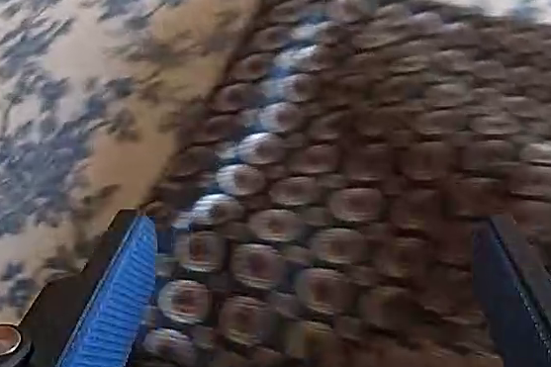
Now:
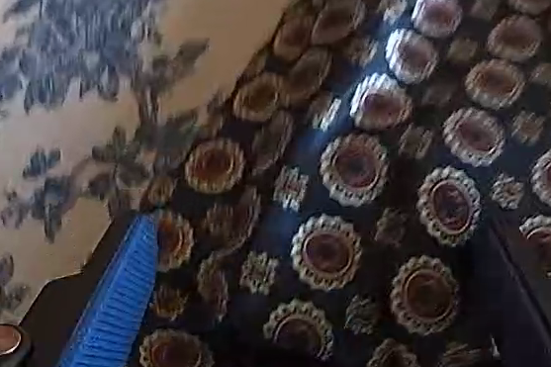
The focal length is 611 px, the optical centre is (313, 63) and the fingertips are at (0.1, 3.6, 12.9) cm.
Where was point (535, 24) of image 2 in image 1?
[334, 147]
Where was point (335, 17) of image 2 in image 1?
[189, 159]
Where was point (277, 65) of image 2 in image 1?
[159, 193]
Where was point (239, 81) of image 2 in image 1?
[141, 205]
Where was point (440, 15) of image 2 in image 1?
[266, 149]
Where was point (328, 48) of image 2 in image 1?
[183, 180]
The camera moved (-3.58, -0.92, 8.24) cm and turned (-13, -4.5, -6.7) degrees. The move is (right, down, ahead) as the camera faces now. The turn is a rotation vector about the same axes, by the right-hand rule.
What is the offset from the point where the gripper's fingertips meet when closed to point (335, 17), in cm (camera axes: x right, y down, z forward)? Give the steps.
Match in image 1: (189, 159)
Lens distortion: small
Corrected for the turn = (189, 159) rotated by (13, 4.5, 6.7) degrees = (237, 7)
Disparity in x = 237 - 335 = -98 px
Pixels from centre = 237 - 313 = -76 px
Depth = (focal length × move right - pixels from centre × move ahead) / disparity = (611 × (-3.58) - (-76) × 8.24) / (-98) = (-2187.38 - (-626.24)) / (-98) = -1561.14 / (-98) = 15.9 cm
Right of the camera = (x - centre x) × depth / focal length = (335 - 313) × 15.9 / 611 = 0.6 cm
Down from the camera = (y - centre y) × depth / focal length = (17 - 63) × 15.9 / 611 = -1.2 cm
From the fingertips = (right, down, depth) - fingertips = (0.6, -1.2, 15.9) - (0.1, 3.6, 12.9) = (0.5, -4.8, 3.0) cm
Would closing now pinch that exact spot? no
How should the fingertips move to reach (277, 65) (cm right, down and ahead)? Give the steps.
Match in image 1: (159, 193)
Lens distortion: too large to triangulate
Estimated depth ≈ 16.2 cm
Right of the camera = (x - centre x) × depth / focal length = (277 - 313) × 16.2 / 611 = -1.0 cm
Down from the camera = (y - centre y) × depth / focal length = (65 - 63) × 16.2 / 611 = 0.1 cm
From the fingertips = (right, down, depth) - fingertips = (-1.0, 0.1, 16.2) - (0.1, 3.6, 12.9) = (-1.1, -3.5, 3.3) cm
Would closing now pinch that exact spot? no
